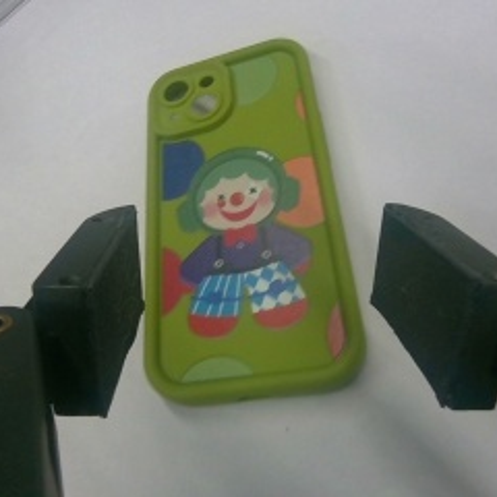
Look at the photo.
The estimated width of the green phone case located at (251, 222) is 73 mm.
The green phone case located at (251, 222) is at a depth of 170 mm.
